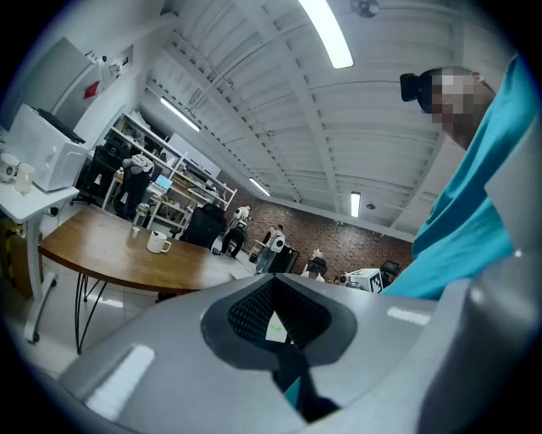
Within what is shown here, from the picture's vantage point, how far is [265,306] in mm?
85
